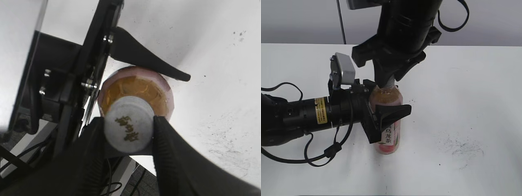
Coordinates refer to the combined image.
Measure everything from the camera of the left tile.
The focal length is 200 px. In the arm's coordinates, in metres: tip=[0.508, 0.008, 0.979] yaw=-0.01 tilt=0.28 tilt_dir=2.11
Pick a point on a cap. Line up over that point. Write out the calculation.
Cap: pixel (128, 128)
Spot straight below the gripper: (129, 132)
Offset right in the image ≈ 0.002 m
Offset up in the image ≈ 0.008 m
Image right, in the arm's axes = (cos(yaw), sin(yaw)) = (cos(-0.01), sin(-0.01)) = (1.000, -0.010)
Image up, in the arm's axes = (-sin(yaw), cos(yaw)) = (0.010, 1.000)
Move = offset right × image right + offset up × image up = 0.002 × (1.000, -0.010) + 0.008 × (0.010, 1.000) = (0.002, 0.008) m
Goal = tip + move = (0.508, 0.008) + (0.002, 0.008) = (0.510, 0.016) m
Distance to move = √(0.002² + 0.008²) = 0.008 m
Lined up before moving (within 0.02 m)? 0.008 < 0.02, so yes
